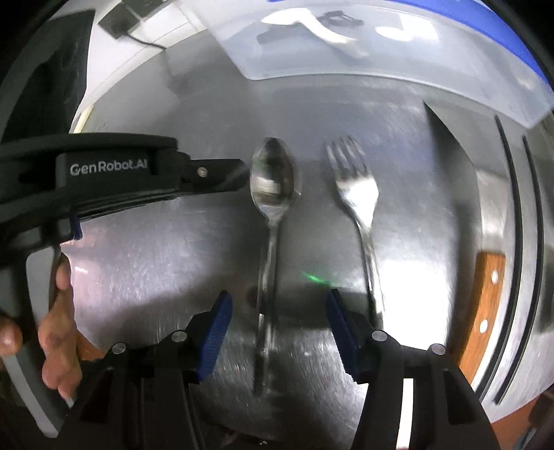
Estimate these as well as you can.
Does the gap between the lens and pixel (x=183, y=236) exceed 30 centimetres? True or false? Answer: False.
